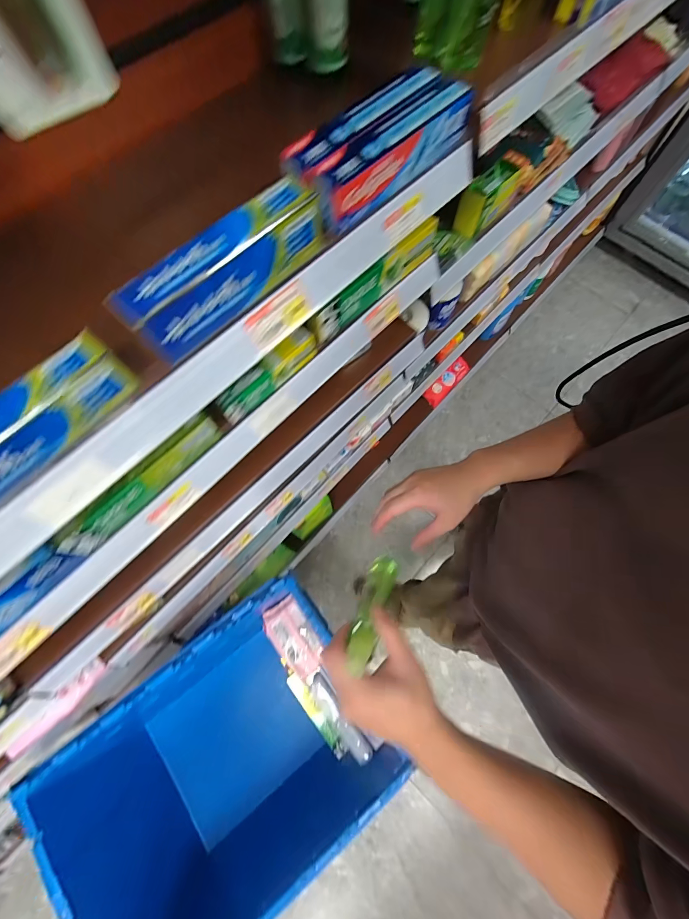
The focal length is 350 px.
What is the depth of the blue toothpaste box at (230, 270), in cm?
30.1
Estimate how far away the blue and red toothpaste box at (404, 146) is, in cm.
35.6
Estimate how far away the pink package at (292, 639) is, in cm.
78.1
